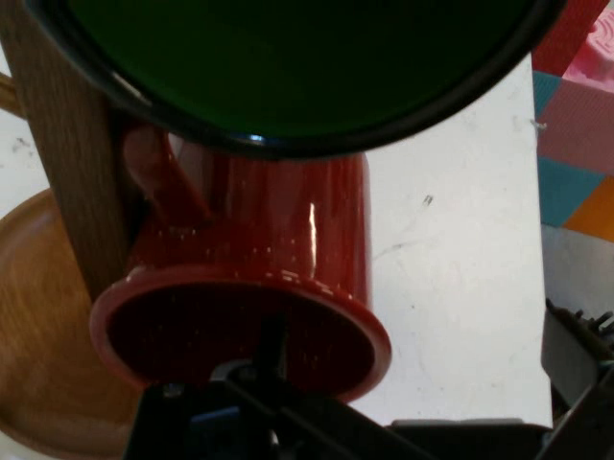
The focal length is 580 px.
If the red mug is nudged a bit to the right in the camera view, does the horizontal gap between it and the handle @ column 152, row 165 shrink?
no
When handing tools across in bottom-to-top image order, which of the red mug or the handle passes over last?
the handle
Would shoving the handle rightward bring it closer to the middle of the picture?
yes
